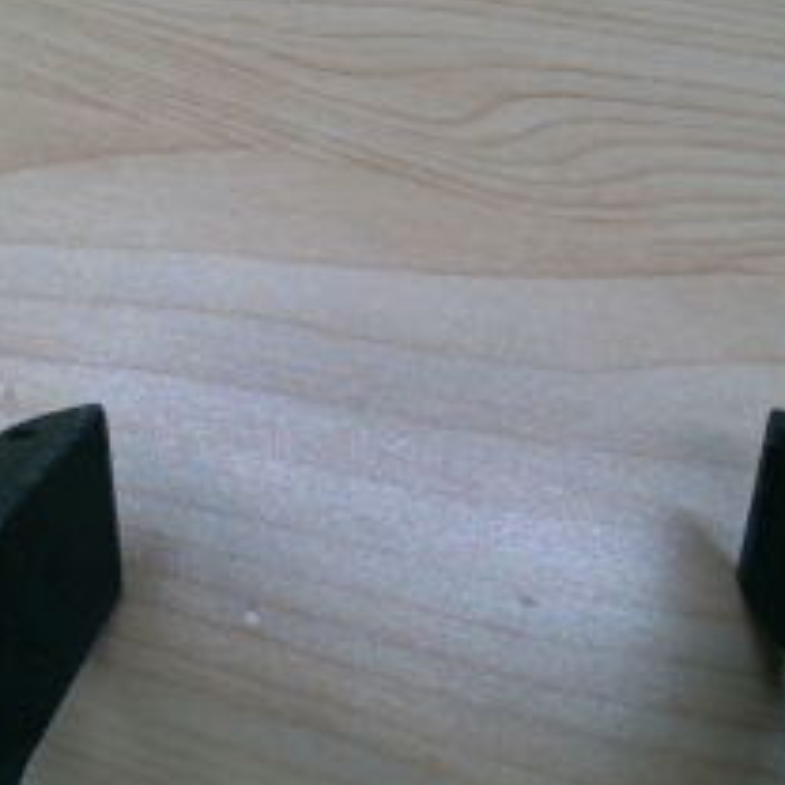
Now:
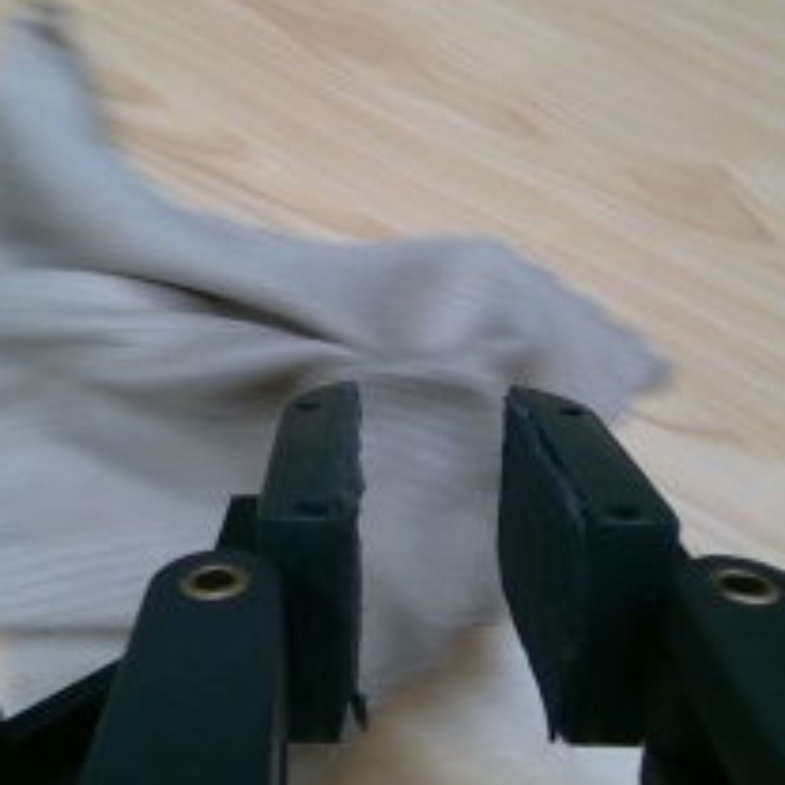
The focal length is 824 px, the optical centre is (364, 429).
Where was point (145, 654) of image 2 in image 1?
on the gripper
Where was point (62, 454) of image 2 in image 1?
out of view
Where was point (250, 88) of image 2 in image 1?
out of view
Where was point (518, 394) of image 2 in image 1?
on the gripper
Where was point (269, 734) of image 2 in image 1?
on the gripper
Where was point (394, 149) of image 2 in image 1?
out of view
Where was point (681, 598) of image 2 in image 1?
on the gripper
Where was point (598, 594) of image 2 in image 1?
on the gripper
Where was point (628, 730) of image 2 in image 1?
on the gripper
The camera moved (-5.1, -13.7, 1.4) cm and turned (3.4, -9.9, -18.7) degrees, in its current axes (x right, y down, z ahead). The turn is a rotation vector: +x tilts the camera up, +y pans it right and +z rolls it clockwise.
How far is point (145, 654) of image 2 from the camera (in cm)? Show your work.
Match in image 1: it moves with the camera, so can't triangulate
Estimated depth ~ 6.2 cm
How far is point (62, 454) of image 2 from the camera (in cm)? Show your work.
Match in image 1: out of view, so can't triangulate
Estimated depth ~ 17.7 cm
